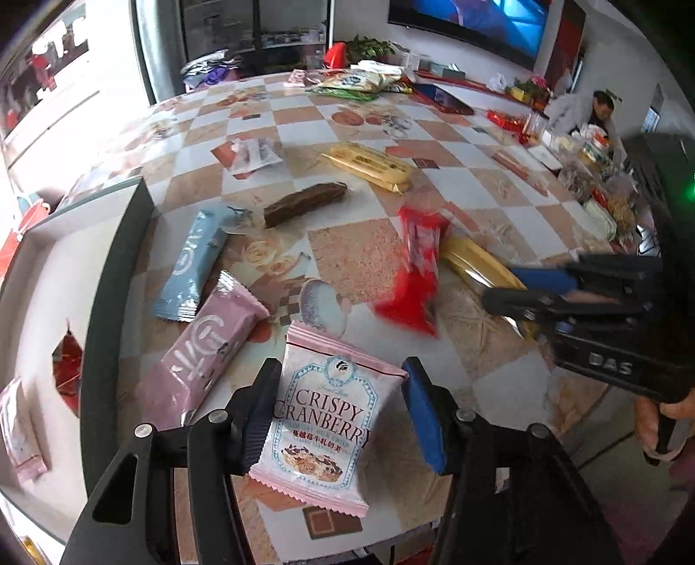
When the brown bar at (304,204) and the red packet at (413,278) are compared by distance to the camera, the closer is the red packet.
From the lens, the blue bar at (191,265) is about 14.9cm away.
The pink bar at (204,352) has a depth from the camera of 12.4cm.
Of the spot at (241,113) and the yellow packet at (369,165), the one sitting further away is the spot at (241,113).
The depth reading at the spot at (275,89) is 37.3cm.
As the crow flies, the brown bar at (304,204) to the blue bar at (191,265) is 9.1cm.
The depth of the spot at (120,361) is 12.5cm.
